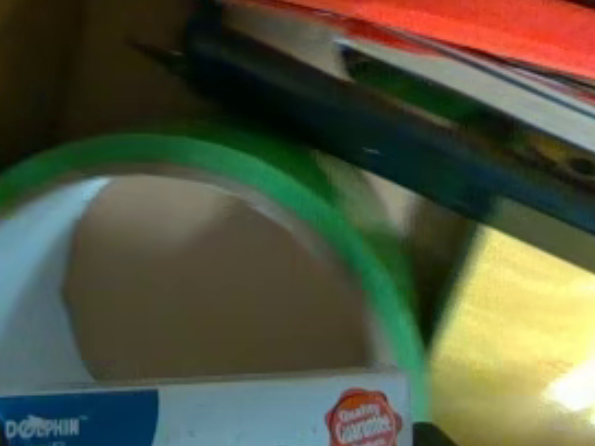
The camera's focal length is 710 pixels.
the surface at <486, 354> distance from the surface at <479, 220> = 2.8 centimeters.
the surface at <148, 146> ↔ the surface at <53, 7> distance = 4.9 centimeters.
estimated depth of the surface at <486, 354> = 14.3 centimeters.
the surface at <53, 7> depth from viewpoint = 13.6 centimeters.
